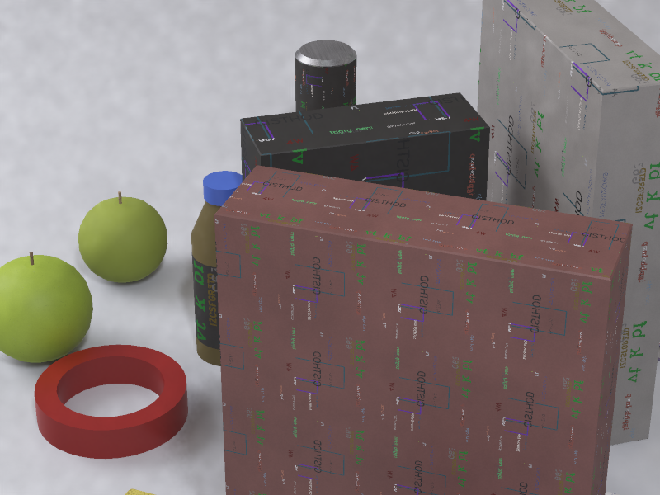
Is the spot at pixel <197, 322> farther from the camera than the spot at pixel <285, 67>, or is it the other way around?
Answer:
Farther: the spot at pixel <285, 67>
I need to know if the spot at pixel <37, 379> is closer than 300 cm to the camera.
Answer:
Yep
Quick one: the spot at pixel <49, 96> nearer the lens than the spot at pixel <160, 403>?
Answer:
Nope
What's the camera depth reading for the spot at pixel <189, 81>? Use centimetres.
Answer:
168 cm or so.
Say the depth of the spot at pixel <341, 428>. Use centimetres.
Answer:
It's 86 cm away.
Taking depth into account, what's the distance between the spot at pixel <49, 96> and the spot at pixel <189, 81>? Use centimetres.
Answer:
It comes to 14 cm.
